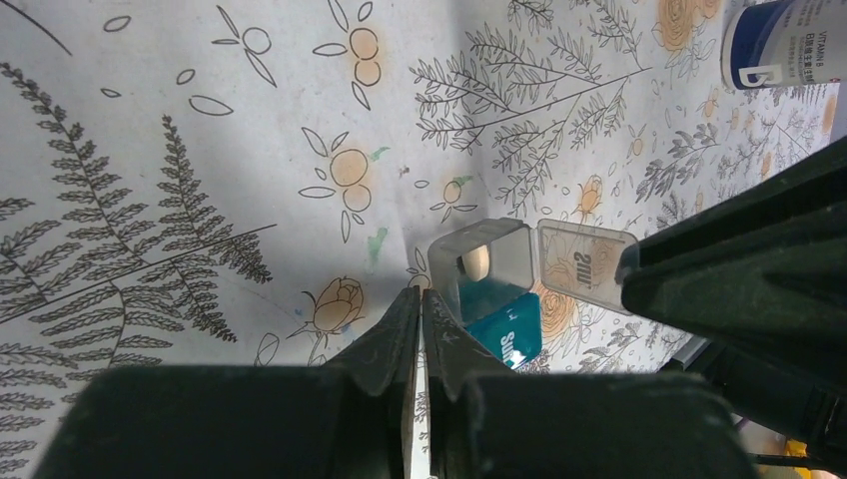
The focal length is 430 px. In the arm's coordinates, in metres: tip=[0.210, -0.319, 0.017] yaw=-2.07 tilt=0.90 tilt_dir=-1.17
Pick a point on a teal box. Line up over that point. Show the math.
Teal box: pixel (506, 331)
Going straight down, the gripper lands at: (407, 292)
Error right in the image ≈ 0.024 m
Error up in the image ≈ -0.013 m
Image right, in the arm's axes = (cos(yaw), sin(yaw)) = (cos(-2.07), sin(-2.07)) = (-0.479, -0.878)
Image up, in the arm's axes = (-sin(yaw), cos(yaw)) = (0.878, -0.479)
Move = error right × image right + error up × image up = 0.024 × (-0.479, -0.878) + (-0.013) × (0.878, -0.479) = (-0.023, -0.015) m
Goal = tip + move = (0.210, -0.319) + (-0.023, -0.015) = (0.187, -0.334) m
Distance to move = √((-0.023)² + (-0.015)²) = 0.027 m
Lined up already (within 0.02 m)? 0.027 ≥ 0.02, so no
